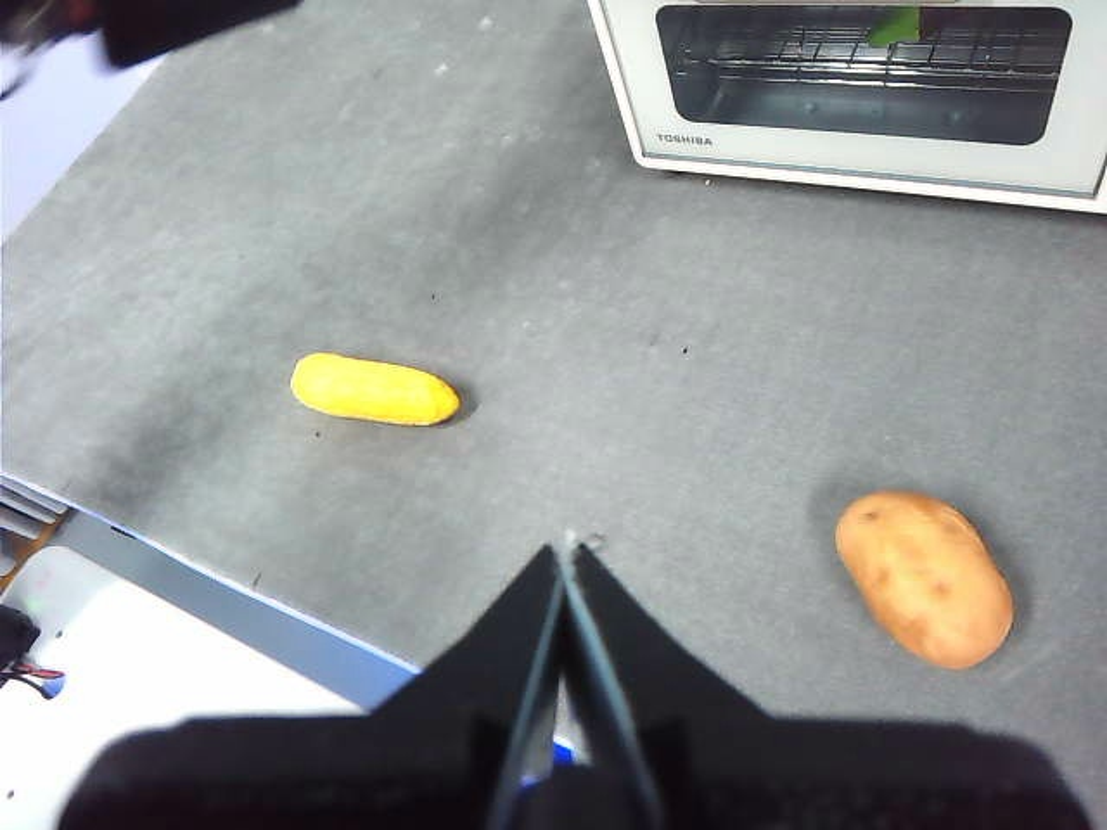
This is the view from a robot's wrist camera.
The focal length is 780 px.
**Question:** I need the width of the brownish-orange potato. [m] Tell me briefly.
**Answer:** From the image, the width of the brownish-orange potato is estimated at 0.060 metres.

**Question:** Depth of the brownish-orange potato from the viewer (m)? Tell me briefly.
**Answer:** Seen from the camera, the brownish-orange potato lies at a depth of 0.360 metres.

